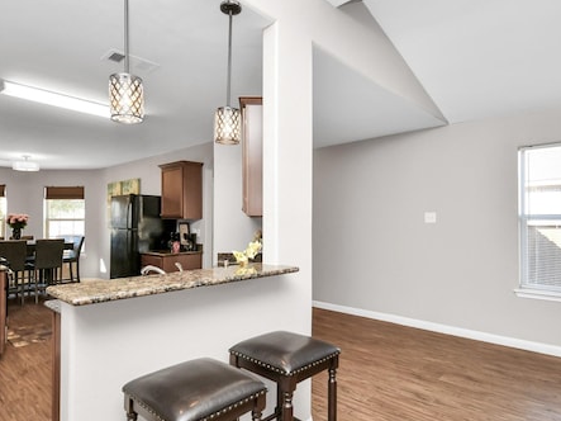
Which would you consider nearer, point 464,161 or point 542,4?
point 542,4

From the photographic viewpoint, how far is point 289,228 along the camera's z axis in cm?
211

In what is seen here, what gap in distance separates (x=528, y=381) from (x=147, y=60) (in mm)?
3868

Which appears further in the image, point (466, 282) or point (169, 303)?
point (466, 282)

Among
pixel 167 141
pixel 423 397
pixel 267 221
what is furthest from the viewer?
pixel 167 141

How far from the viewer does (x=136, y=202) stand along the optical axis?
5.47 metres

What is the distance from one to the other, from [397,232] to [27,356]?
424cm

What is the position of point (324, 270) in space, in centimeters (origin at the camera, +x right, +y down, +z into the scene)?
(64, 89, 539)

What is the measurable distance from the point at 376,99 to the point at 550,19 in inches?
50.8

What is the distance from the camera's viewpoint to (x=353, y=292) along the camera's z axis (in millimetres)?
5048

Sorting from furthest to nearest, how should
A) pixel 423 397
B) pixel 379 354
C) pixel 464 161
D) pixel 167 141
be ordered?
1. pixel 167 141
2. pixel 464 161
3. pixel 379 354
4. pixel 423 397

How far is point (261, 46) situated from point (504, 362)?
3.42 metres

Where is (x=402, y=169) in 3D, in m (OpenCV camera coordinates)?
(1.51, -0.51, 4.71)

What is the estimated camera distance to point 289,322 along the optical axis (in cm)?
211

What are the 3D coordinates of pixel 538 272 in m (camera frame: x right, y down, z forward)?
(2.56, 0.62, 3.77)

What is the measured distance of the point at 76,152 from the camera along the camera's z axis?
5951 mm

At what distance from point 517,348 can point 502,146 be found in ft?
6.77

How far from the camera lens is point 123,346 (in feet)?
4.60

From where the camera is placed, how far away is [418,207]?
179 inches

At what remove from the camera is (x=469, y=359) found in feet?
11.4

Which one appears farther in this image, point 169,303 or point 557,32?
point 557,32

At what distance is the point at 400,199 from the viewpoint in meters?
4.70

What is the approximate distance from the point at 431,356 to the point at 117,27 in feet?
12.2
